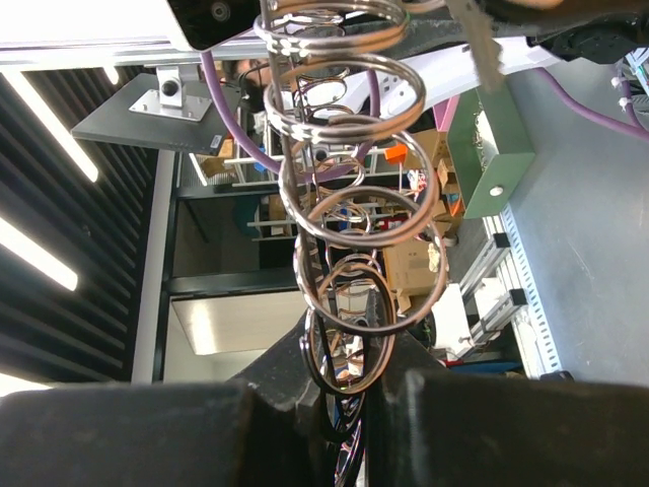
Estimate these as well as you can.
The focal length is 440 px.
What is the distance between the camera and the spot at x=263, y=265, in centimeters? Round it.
Estimated at 432 cm.

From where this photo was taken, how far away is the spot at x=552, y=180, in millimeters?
608 mm or so.

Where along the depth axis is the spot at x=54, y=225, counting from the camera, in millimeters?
2994 mm, roughly.

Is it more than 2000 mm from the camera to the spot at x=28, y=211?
yes

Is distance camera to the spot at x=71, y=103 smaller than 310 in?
yes

